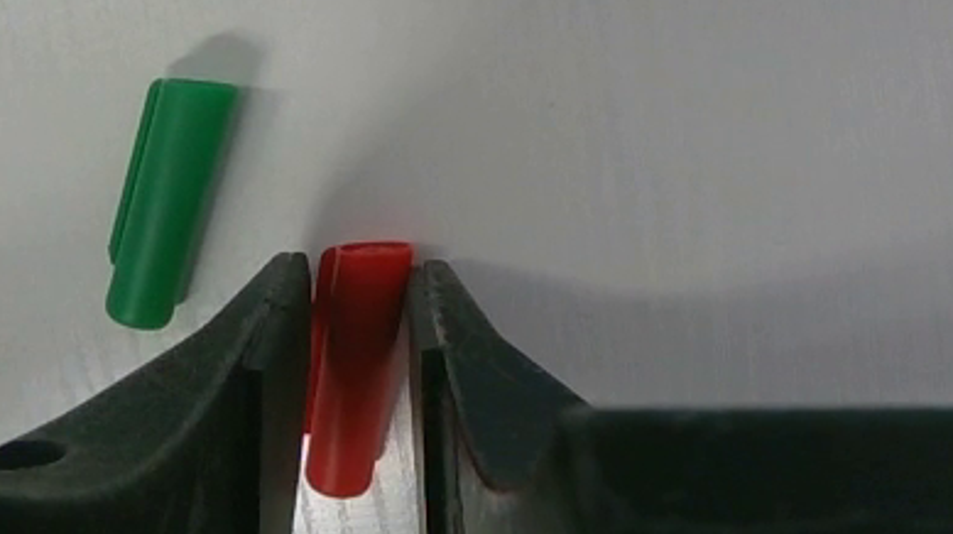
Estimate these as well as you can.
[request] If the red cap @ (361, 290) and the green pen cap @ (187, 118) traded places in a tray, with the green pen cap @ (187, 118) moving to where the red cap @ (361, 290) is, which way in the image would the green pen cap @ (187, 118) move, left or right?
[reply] right
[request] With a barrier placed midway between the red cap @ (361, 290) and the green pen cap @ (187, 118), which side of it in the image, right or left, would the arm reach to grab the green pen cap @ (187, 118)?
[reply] left
